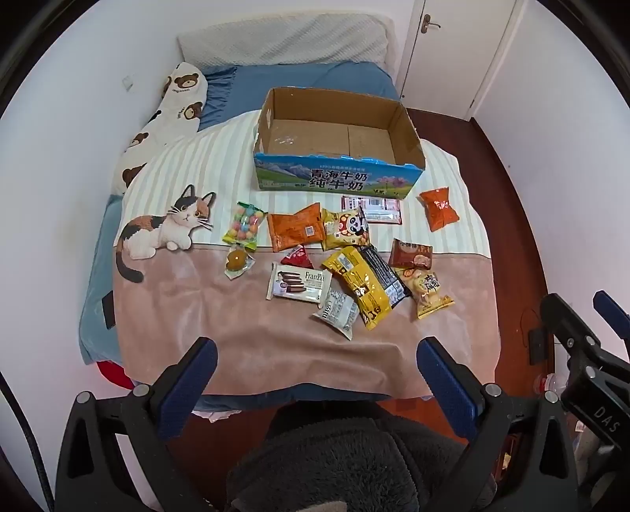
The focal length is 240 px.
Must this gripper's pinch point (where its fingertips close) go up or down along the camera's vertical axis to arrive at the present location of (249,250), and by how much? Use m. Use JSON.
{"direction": "up", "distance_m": 0.068}

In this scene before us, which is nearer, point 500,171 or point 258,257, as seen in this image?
point 258,257

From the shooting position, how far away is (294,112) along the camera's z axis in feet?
1.775

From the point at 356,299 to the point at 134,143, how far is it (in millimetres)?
1303

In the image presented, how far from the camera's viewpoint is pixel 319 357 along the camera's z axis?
0.433 metres

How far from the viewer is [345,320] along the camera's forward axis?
1.431 feet

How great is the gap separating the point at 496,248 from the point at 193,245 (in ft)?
6.153

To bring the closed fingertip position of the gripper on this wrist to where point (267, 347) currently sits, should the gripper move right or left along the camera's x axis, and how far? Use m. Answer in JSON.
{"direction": "left", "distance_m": 0.092}

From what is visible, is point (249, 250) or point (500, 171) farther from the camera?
point (500, 171)

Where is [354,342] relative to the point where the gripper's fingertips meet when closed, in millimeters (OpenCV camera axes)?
(71, 106, 305)

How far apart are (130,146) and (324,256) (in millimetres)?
1211

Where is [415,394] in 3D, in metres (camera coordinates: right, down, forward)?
(0.194, 0.250, 0.399)

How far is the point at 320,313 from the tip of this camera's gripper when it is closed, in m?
0.313

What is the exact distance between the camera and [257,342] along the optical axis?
43.9 cm

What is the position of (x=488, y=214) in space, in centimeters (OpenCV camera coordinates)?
(135.3, -40.4, 153.3)

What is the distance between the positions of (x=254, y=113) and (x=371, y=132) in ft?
1.126

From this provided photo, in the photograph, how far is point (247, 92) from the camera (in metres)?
1.194

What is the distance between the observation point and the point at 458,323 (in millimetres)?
454

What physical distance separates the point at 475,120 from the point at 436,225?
233.5cm

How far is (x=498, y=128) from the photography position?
1.527m

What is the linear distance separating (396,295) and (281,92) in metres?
0.550

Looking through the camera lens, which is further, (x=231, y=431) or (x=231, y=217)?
(x=231, y=431)

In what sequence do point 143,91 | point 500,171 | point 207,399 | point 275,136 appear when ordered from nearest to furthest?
point 207,399, point 275,136, point 143,91, point 500,171

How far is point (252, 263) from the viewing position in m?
0.490

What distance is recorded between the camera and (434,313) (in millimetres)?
461

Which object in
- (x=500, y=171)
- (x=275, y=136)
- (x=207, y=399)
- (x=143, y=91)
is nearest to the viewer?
(x=207, y=399)

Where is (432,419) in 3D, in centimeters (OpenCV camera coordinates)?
(65.1, 85.8, 105.3)
